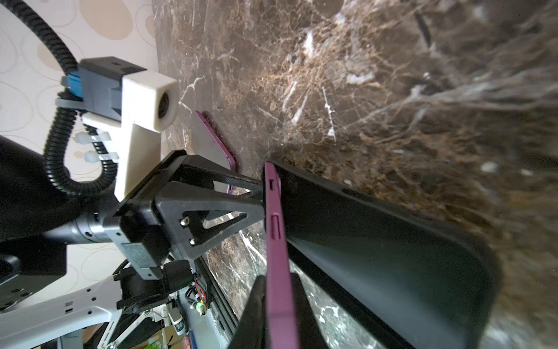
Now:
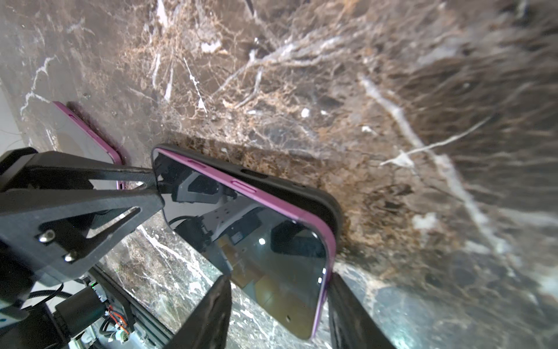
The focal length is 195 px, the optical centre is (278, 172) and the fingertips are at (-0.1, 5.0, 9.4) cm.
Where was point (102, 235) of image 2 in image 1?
[215, 229]
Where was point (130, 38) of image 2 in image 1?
[271, 66]
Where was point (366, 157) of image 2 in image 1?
out of view
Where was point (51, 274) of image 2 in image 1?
[179, 251]
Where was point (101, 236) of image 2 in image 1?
[215, 230]
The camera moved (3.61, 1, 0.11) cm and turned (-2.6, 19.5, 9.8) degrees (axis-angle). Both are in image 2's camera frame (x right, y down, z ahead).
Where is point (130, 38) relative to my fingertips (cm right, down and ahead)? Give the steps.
Match in image 1: (271, 66)
Lens distortion: small
With the camera's turn undone = (271, 66) rotated by (2.6, -19.5, -9.8) degrees = (178, 53)
Disparity in x = 178 - 130 = 48 px
Pixels from centre = 178 - 278 = -100 px
Depth = (focal length * move right - pixels from centre * move ahead) / disparity = (195 * 3.61 - (-100) * 0.11) / 48 = (703.95 - (-11)) / 48 = 714.95 / 48 = 14.9 cm
Right of the camera ≈ -11.4 cm
Down from the camera ≈ -9.7 cm
Offset = (right, down, depth) - fingertips = (-11.4, -9.7, 14.9) - (-0.1, 5.0, 9.4) = (-11.3, -14.7, 5.5) cm
If I closed now, would that point be between the fingertips? no
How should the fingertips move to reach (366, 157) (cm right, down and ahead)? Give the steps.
Match in image 1: out of view, so can't triangulate
Depth ≈ 8.6 cm
Right of the camera = (x - centre x) * depth / focal length = (366 - 278) * 8.6 / 195 = 3.9 cm
Down from the camera = (y - centre y) * depth / focal length = (157 - 172) * 8.6 / 195 = -0.7 cm
Offset = (right, down, depth) - fingertips = (3.9, -0.7, 8.6) - (-0.1, 5.0, 9.4) = (4.0, -5.7, -0.8) cm
If I closed now, would that point be between the fingertips? no
